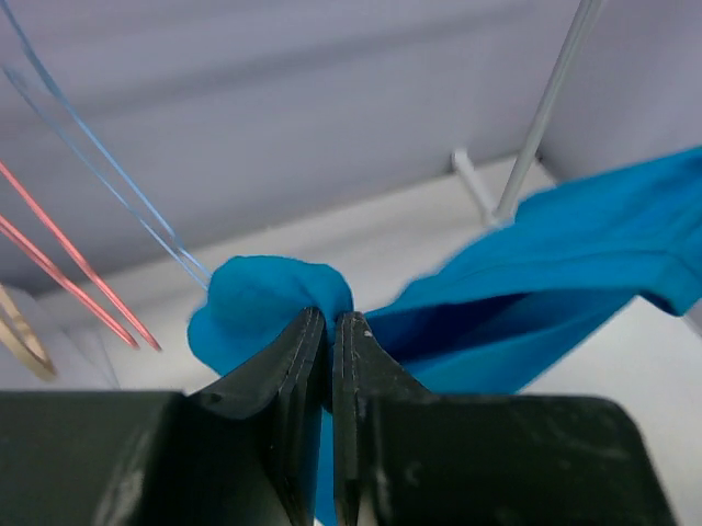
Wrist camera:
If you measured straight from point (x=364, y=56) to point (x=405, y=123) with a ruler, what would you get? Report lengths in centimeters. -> 16.8 cm.
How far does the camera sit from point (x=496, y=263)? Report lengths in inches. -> 7.4 in.
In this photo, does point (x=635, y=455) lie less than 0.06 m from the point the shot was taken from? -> Yes.
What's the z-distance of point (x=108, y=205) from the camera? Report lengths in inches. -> 26.1 in.
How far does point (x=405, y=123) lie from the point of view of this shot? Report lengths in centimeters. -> 77.7 cm.
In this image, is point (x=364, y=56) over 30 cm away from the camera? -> Yes.
